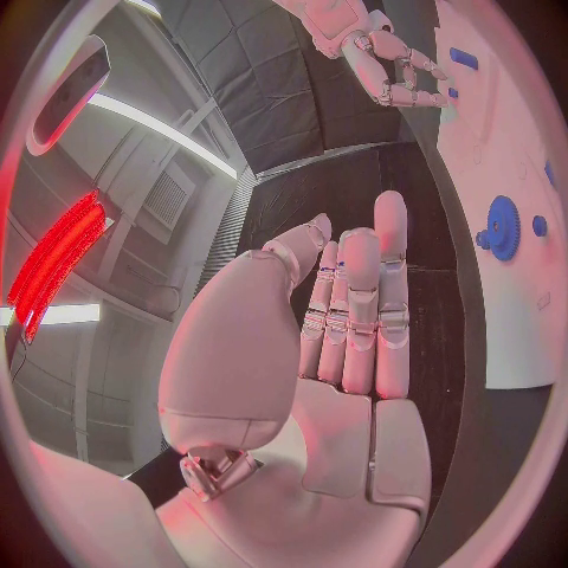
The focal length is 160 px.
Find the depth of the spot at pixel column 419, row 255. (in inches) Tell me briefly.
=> Depth: 25.1 inches.
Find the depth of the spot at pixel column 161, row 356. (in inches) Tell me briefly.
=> Depth: 50.8 inches.
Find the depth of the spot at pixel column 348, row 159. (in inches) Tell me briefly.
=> Depth: 38.0 inches.
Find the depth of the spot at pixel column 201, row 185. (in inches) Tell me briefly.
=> Depth: 67.4 inches.
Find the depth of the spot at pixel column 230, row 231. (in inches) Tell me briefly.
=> Depth: 50.6 inches.
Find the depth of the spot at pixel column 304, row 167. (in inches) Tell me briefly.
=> Depth: 44.2 inches.
